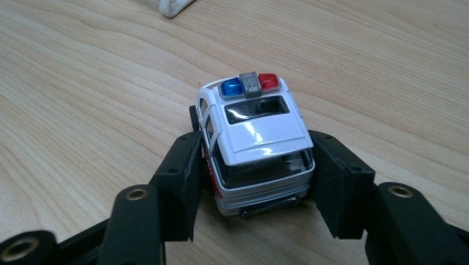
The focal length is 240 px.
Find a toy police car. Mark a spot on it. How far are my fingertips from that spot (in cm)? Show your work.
Where the fingertips would meet: at (253, 146), depth ≈ 11.2 cm
Toy police car: at (258, 144), depth ≈ 7.7 cm
Ahead = object depth - fingertip depth = 7.7 - 11.2 = -3.5 cm
Right of the fingertips ≈ -0.1 cm
Down from the fingertips ≈ -0.3 cm
Total distance = sqrt(ahead^2 + right^2 + down^2) = sqrt((-3.5)^2 + (-0.1)^2 + (-0.3)^2) = 3.5 cm
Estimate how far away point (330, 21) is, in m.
0.171
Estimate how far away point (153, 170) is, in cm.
11.1
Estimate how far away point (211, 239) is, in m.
0.096
